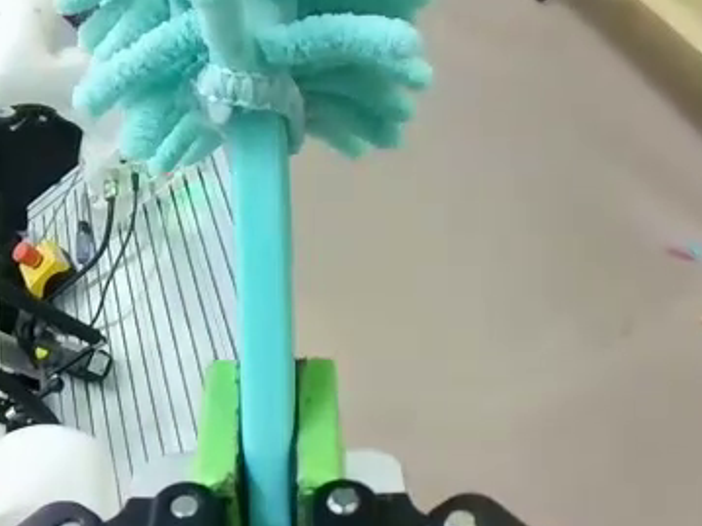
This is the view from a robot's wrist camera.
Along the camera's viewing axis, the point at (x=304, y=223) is 78.8 centimeters out.
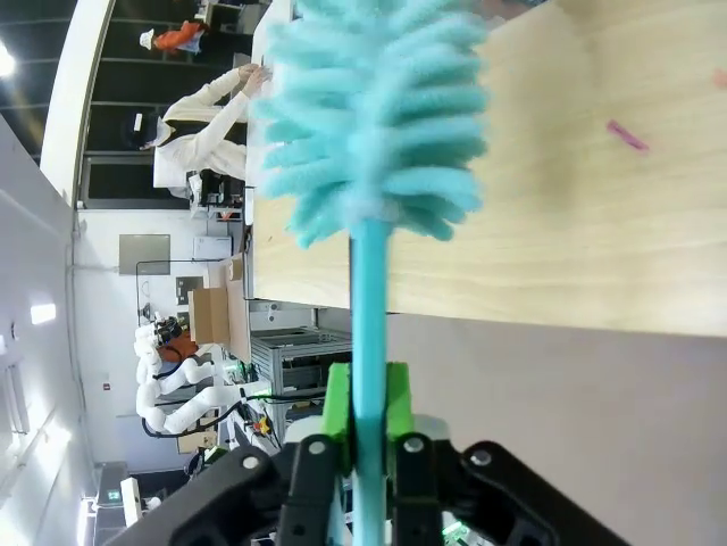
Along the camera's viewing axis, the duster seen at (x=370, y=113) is 11.0 centimeters out.
